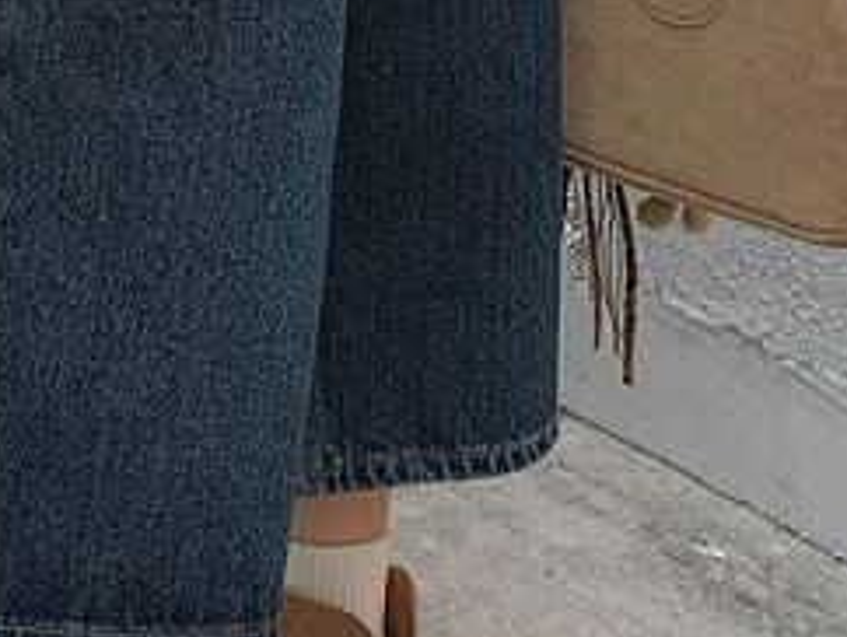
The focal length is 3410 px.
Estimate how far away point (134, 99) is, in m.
1.817
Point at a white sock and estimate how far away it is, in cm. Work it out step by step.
Position in the image: (344, 579)
Opposite edges: (288, 551), (383, 596)
Size in pixels = √((383 − 288)² + (596 − 551)²) = 105 px
Physical size ≈ 6.5 cm
Depth = focal length × physical size ÷ size in pixels = 3410 × 6.5 ÷ 105 = 211.1 cm
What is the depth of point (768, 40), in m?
1.940
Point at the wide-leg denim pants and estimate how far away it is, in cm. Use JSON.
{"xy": [180, 61], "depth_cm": 181.8}
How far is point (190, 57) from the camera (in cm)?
181.9
